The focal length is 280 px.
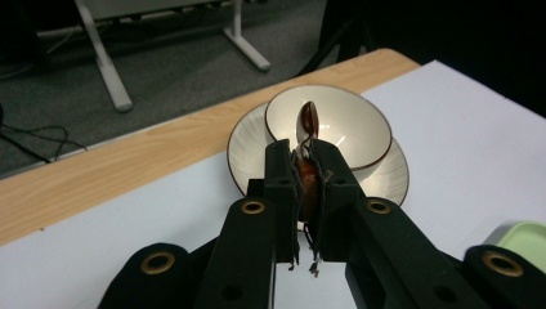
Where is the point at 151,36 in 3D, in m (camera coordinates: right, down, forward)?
(-0.728, -0.710, 1.673)

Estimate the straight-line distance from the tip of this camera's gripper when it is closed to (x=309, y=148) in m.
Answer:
0.010

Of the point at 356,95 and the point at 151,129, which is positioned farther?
the point at 151,129

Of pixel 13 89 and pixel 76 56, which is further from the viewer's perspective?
pixel 76 56

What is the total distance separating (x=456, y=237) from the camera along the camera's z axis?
0.872 feet

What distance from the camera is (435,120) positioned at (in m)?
0.382

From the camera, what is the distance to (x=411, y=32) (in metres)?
1.108

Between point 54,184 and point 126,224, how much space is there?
11.2 centimetres

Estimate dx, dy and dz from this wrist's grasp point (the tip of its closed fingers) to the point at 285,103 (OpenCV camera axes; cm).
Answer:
(0.3, -5.7, 16.3)

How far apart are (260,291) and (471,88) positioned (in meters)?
0.529

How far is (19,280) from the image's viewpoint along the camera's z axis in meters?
0.212

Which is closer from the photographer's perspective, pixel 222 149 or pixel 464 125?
pixel 222 149

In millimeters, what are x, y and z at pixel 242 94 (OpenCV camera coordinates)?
(-144, -295, 1383)

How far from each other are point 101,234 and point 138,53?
1.575 meters

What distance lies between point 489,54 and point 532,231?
75.3 cm

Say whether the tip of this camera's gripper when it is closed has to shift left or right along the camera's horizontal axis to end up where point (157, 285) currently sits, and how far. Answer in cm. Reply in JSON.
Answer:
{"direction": "left", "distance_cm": 3.2}

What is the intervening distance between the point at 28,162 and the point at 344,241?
132.2cm

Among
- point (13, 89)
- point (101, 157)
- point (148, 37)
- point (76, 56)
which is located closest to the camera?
point (101, 157)

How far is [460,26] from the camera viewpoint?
2.910 ft

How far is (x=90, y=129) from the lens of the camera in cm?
115.6

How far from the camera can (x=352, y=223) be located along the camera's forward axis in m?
0.076

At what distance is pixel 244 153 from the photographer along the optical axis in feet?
0.950

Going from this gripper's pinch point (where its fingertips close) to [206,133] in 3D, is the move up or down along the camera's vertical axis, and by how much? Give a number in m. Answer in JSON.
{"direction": "up", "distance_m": 0.033}

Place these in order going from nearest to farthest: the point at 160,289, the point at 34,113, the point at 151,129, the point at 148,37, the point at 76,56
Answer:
the point at 160,289 < the point at 151,129 < the point at 34,113 < the point at 76,56 < the point at 148,37

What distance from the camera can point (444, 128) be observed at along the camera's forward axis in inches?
14.68

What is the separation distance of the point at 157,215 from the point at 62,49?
1751 mm

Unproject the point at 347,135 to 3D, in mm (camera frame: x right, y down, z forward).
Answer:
(78, -19, 288)
